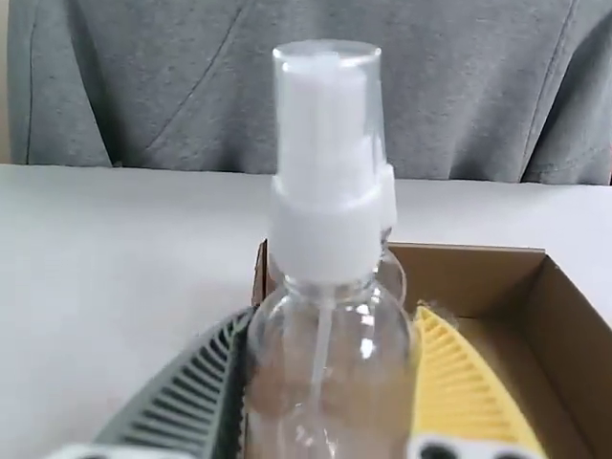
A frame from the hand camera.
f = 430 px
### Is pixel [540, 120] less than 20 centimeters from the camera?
No.

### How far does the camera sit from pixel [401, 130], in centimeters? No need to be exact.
38 centimeters.

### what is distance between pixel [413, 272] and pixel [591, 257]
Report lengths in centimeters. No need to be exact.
17 centimeters.

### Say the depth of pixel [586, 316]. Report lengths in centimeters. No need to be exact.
21 centimeters.

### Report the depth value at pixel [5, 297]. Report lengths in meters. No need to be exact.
0.24 meters.

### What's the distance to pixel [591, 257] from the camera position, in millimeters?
327 millimeters.

